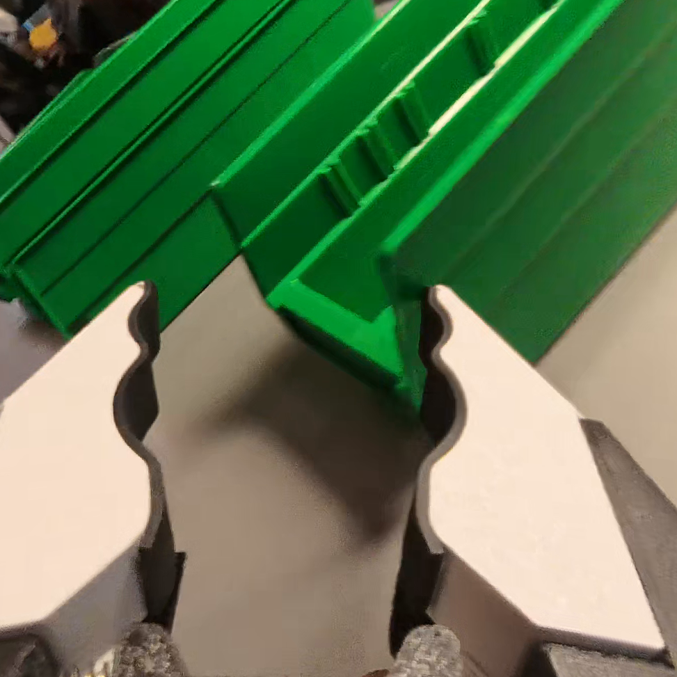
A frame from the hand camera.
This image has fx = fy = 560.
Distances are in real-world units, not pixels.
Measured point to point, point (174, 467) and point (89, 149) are 18 cm apart.
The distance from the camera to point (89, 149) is 30 cm.
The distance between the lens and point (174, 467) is 28 cm.
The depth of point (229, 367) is 31 cm.
